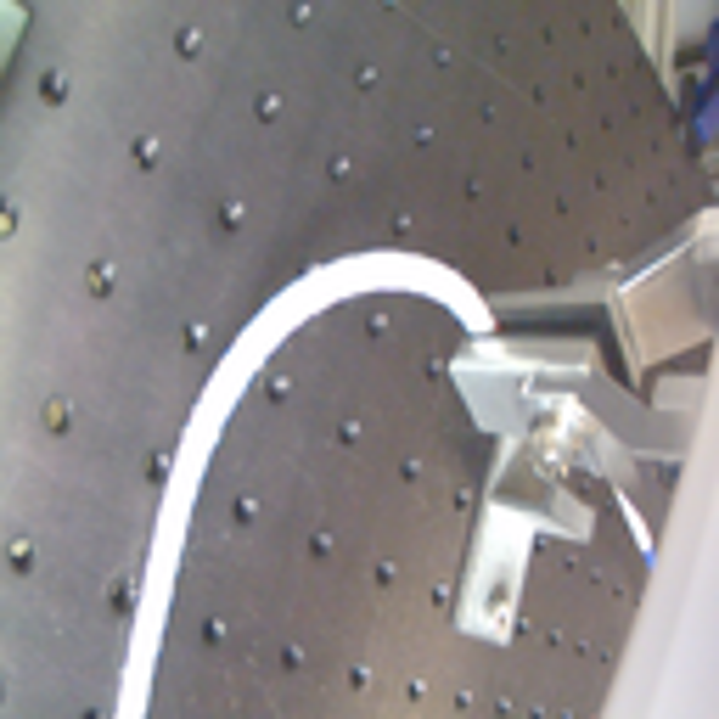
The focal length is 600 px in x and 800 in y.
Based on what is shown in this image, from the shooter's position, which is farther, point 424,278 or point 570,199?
point 570,199

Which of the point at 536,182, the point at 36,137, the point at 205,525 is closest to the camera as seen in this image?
the point at 36,137

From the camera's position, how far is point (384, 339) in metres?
0.169

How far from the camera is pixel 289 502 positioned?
151mm

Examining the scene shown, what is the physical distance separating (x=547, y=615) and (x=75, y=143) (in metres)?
0.203

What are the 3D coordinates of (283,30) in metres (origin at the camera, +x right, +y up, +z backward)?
(-0.019, 0.067, -0.149)

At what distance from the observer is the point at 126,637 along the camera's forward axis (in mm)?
125

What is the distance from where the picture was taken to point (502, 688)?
0.203 m

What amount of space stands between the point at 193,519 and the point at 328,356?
0.158ft

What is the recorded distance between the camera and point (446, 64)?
186 mm

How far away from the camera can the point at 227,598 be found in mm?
140

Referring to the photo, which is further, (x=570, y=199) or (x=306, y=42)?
(x=570, y=199)

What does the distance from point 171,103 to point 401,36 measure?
7.8 centimetres

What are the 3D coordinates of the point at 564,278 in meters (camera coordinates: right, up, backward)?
(0.082, 0.025, -0.224)

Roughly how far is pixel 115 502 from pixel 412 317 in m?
0.093

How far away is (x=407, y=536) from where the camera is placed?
17.5 cm

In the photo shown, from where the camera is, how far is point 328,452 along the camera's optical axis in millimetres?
158

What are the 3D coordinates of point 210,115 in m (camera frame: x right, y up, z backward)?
(-0.035, 0.045, -0.137)

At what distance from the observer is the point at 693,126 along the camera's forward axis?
306 mm

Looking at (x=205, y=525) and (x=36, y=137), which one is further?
(x=205, y=525)

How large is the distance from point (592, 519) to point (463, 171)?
0.098 meters

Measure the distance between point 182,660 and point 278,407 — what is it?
0.053 meters

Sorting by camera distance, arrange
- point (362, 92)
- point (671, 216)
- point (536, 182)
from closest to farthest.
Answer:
1. point (362, 92)
2. point (536, 182)
3. point (671, 216)
